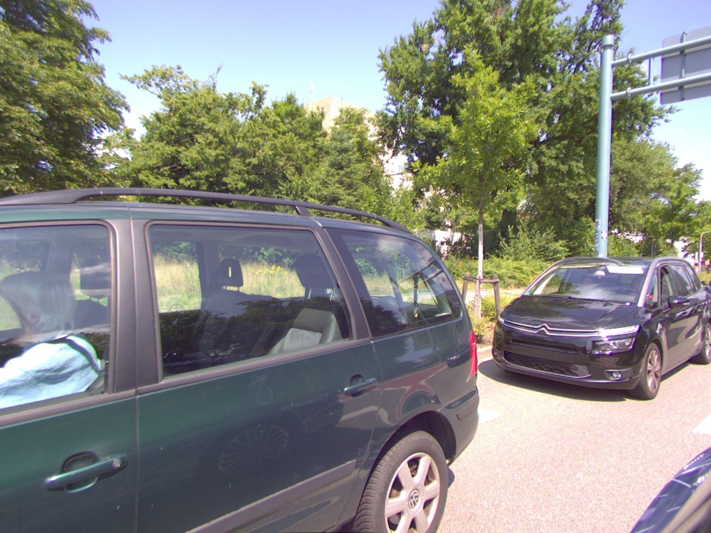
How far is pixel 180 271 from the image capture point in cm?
166

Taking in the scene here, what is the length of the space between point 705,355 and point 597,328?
3422mm

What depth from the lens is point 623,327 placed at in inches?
197

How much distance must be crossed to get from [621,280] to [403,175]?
4471mm

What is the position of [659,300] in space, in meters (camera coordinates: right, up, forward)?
(3.69, -0.40, 5.60)

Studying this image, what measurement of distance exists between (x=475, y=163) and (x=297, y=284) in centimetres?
705

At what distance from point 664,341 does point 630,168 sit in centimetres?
3275

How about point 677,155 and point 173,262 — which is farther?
point 677,155

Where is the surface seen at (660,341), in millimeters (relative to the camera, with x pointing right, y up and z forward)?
(3600, -855, 5452)

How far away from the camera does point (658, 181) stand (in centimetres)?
3596

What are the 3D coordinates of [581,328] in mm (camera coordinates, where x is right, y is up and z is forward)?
(2522, -662, 5114)

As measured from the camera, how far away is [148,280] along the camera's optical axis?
1.61 m

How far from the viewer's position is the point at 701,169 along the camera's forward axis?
3648cm

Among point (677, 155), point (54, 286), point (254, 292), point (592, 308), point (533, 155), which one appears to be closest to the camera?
point (54, 286)

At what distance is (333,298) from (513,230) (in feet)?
79.6

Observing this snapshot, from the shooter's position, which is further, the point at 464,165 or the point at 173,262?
the point at 464,165

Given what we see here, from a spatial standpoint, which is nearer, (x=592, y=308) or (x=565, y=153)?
(x=592, y=308)

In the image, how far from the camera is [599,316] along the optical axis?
517cm

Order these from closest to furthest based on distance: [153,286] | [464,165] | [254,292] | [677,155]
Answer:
[153,286] < [254,292] < [464,165] < [677,155]

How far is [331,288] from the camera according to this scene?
3776mm

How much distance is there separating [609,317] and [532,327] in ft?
2.62

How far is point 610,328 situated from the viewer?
16.4 feet

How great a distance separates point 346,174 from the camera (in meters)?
20.5
